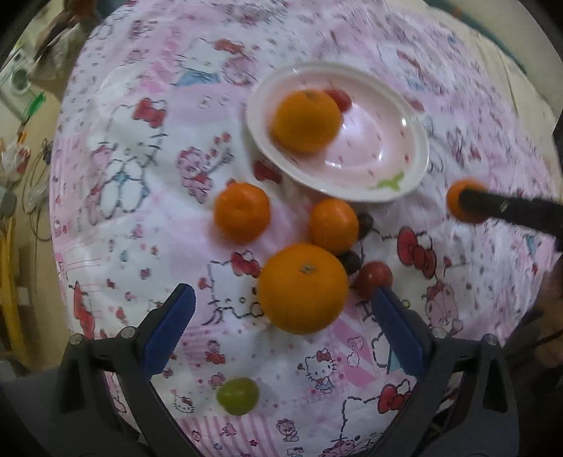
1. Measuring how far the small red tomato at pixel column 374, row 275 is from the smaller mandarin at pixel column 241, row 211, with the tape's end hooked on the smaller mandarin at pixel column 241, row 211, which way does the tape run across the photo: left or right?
Right
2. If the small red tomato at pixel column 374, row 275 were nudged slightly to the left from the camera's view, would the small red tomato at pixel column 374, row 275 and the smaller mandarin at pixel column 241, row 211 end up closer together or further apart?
Closer together
